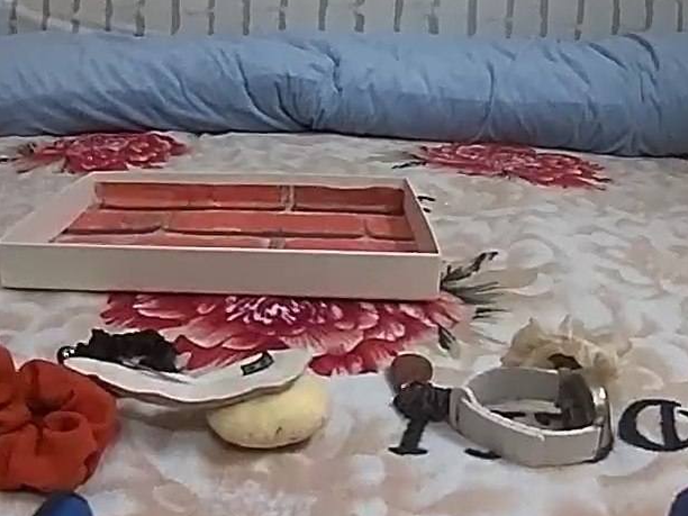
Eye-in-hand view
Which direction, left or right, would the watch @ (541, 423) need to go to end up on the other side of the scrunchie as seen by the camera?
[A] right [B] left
[B] left
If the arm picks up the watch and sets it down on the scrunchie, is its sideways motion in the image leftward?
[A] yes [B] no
[A] yes
